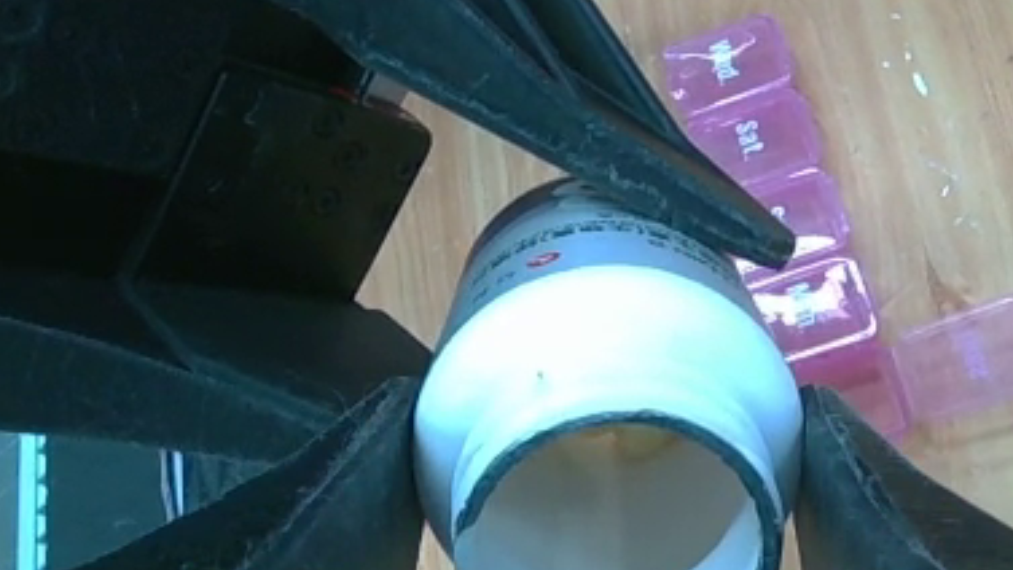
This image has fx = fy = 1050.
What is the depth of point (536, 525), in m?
0.132
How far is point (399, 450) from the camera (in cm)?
12.8
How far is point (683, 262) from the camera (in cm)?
13.7
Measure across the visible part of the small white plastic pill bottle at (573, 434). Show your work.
Physical size ~ 4.6 cm
Edge pixels: (424, 381), (789, 511)
Size in pixels = sqrt((789 - 424)**2 + (511 - 381)**2) = 387 px
